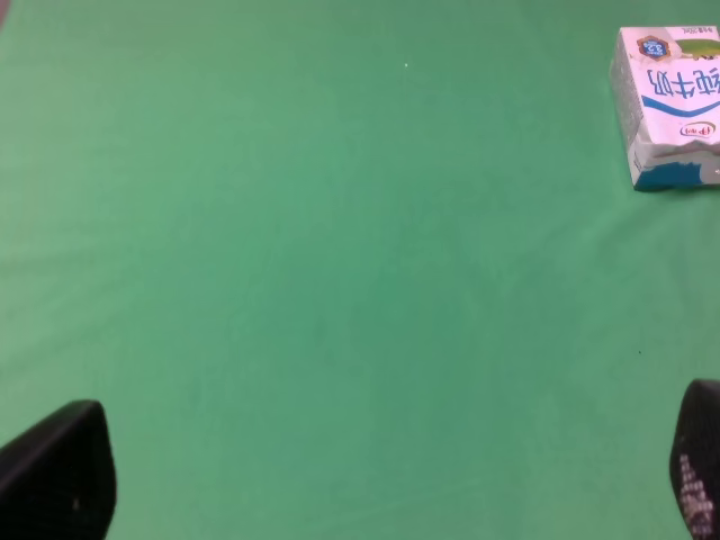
- Determine whether the surface at x=173, y=496 or the surface at x=52, y=294 is closer to the camera.
a) the surface at x=173, y=496 b) the surface at x=52, y=294
- a
- Need depth of the surface at x=655, y=19 from the camera.
a) 84.3 cm b) 54.7 cm c) 35.5 cm d) 130.0 cm
- b
- How far away from the viewer does the surface at x=302, y=363 sit?
a) 270.8 cm b) 141.5 cm c) 74.0 cm d) 38.7 cm
- d
- What is the depth value of the surface at x=456, y=135?
a) 12.2 cm b) 30.5 cm c) 48.2 cm d) 19.3 cm
- c
- depth from camera for the surface at x=110, y=199
a) 90.6 cm b) 45.3 cm c) 362.4 cm d) 181.2 cm
- b
- Tell me the distance between the camera and the surface at x=30, y=324.
a) 81.0 cm b) 40.3 cm
- b
